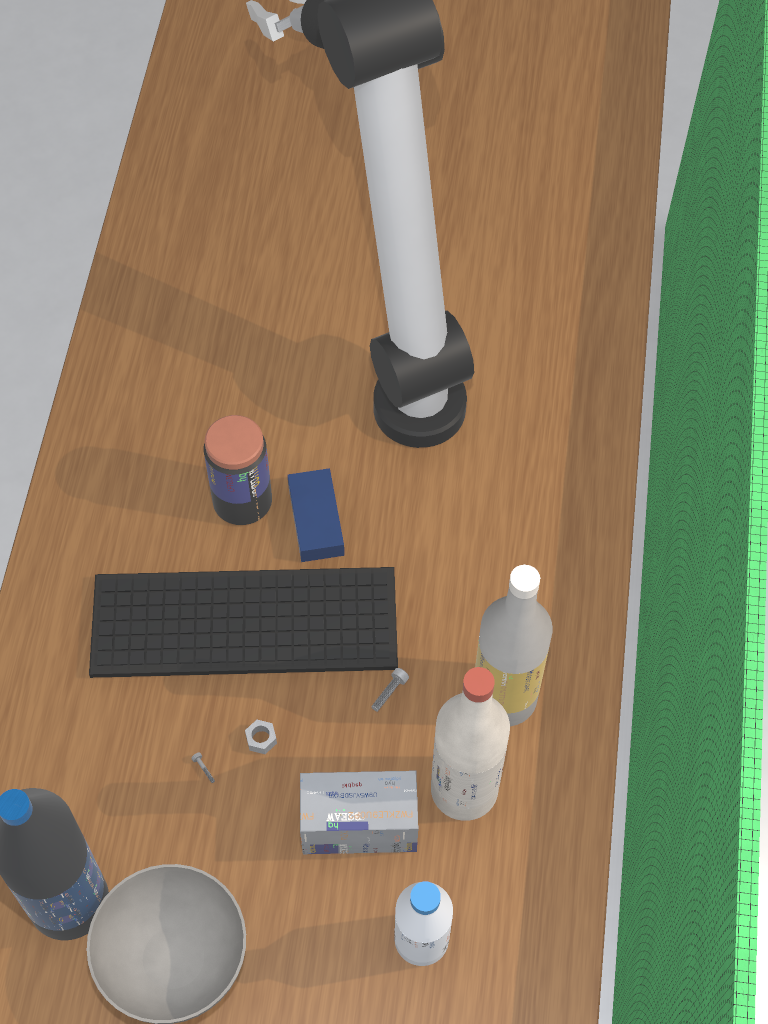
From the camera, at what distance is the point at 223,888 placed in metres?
1.72

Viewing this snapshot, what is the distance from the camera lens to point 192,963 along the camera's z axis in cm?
174.2

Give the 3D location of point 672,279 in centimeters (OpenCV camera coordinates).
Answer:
(52.4, -42.2, 297.6)

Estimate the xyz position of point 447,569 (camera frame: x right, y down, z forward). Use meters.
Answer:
(0.077, 0.069, 1.978)

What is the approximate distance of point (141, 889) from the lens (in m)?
1.74

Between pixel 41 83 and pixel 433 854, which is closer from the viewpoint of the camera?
pixel 433 854

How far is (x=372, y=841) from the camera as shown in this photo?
1.77 meters

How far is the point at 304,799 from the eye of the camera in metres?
1.75

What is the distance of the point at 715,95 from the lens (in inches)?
103.46

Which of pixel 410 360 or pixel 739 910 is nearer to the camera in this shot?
pixel 739 910

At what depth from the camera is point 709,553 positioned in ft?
6.74

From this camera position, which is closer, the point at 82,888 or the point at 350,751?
the point at 82,888

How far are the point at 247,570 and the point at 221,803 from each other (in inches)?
11.55

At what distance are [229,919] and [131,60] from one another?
2.26 metres

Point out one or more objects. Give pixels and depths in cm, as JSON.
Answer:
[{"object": "jar", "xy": [238, 470], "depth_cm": 189.3}, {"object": "bolt", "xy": [396, 680], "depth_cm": 189.2}]

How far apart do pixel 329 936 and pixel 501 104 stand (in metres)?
1.21

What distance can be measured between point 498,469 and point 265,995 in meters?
0.70

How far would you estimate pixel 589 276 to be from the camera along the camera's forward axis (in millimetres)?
2195
